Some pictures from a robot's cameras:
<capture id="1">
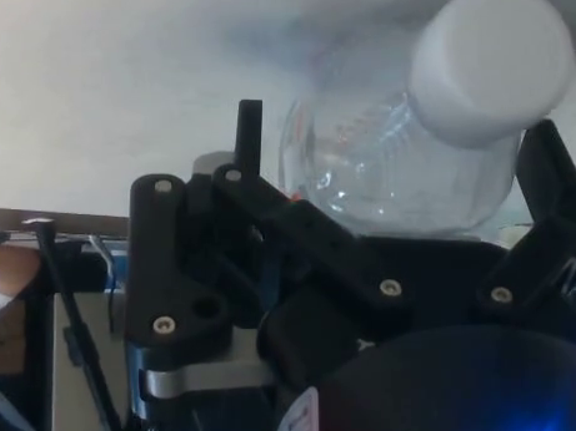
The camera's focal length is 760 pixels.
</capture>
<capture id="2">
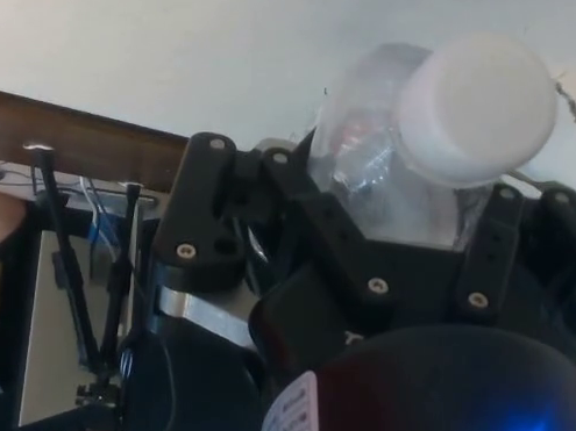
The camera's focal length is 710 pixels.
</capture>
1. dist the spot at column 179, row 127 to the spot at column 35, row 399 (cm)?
approx. 86.0 cm
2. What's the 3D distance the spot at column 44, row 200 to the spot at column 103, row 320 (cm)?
approx. 41.7 cm
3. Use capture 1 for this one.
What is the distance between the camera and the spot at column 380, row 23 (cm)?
approx. 22.3 cm
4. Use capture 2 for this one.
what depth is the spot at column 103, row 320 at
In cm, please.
approx. 141.1 cm
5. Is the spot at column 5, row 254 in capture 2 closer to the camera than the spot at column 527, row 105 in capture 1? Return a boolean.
false
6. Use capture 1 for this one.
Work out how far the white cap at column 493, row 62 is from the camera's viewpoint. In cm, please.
approx. 15.9 cm
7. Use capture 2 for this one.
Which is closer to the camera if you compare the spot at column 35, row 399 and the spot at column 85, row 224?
the spot at column 35, row 399
